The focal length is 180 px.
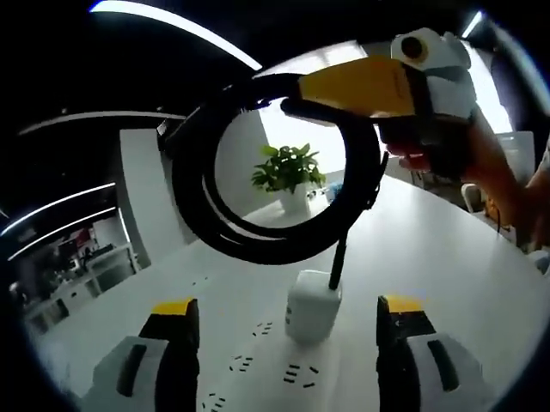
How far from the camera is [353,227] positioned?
1.391 feet

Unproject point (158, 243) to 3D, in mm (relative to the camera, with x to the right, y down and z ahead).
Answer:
(-1585, 355, 1898)

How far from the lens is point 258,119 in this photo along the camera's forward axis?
2.170m

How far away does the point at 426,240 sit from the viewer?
23.3 cm

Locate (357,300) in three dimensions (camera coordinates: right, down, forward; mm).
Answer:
(86, 99, 182)

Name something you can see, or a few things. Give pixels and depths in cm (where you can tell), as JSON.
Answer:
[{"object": "white desk", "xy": [448, 265]}, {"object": "white power strip", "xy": [266, 373]}, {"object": "green plant", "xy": [287, 172], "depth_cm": 81.1}, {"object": "white charger", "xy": [313, 318]}]

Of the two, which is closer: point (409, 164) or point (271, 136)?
point (409, 164)

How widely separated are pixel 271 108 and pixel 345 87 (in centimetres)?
249.5

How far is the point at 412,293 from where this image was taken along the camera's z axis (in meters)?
0.150

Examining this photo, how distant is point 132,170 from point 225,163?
4.431ft

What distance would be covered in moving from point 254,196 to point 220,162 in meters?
0.743

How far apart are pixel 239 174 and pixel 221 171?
32.2 cm

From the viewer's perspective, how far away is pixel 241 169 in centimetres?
239.5

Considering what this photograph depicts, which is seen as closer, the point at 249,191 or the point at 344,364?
the point at 344,364

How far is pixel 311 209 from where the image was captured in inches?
32.23

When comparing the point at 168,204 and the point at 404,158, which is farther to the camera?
the point at 168,204

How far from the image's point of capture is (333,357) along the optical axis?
117mm

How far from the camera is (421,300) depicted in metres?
0.134
